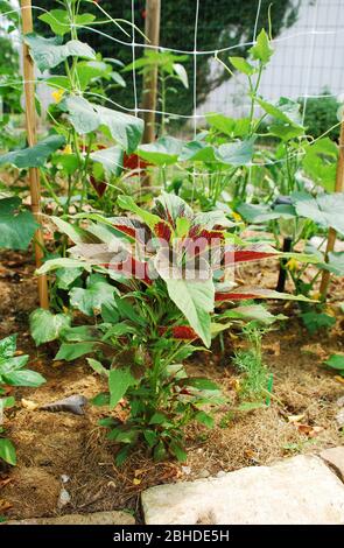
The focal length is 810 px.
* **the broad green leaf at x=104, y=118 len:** 0.18 m.
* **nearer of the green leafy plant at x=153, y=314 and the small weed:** The green leafy plant.
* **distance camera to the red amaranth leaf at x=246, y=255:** 1.44 m.
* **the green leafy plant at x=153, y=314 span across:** 0.50 m.
